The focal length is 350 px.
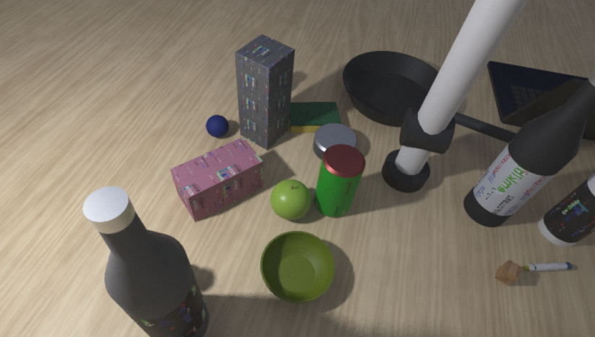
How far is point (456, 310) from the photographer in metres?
0.527

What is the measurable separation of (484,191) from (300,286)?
340 millimetres

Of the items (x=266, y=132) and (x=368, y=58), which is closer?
(x=266, y=132)

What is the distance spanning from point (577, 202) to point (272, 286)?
489 millimetres

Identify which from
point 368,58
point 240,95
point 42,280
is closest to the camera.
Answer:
point 42,280

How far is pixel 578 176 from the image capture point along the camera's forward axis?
0.716 meters

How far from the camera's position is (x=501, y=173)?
21.47 inches

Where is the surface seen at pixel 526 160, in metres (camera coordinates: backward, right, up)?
(-0.502, 0.324, 0.011)

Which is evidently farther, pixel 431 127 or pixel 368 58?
pixel 368 58

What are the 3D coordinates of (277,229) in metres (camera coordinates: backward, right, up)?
(-0.585, -0.034, -0.102)

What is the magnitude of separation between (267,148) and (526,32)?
35.93 inches

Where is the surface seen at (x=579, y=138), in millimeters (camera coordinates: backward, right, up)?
(-466, 370, 39)

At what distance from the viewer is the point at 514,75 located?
2.941 ft

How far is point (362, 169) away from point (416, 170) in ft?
0.501

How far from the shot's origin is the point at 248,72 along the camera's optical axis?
0.573 metres

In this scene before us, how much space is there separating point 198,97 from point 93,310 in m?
0.455

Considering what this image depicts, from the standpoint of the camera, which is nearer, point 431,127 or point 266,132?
point 431,127

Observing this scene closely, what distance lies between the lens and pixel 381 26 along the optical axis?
40.00 inches

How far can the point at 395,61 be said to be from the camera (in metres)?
0.866

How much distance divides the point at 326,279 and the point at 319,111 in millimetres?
354

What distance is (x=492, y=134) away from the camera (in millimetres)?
692

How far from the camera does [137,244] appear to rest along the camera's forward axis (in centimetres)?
28.1

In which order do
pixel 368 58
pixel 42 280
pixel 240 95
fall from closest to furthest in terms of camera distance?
pixel 42 280 → pixel 240 95 → pixel 368 58
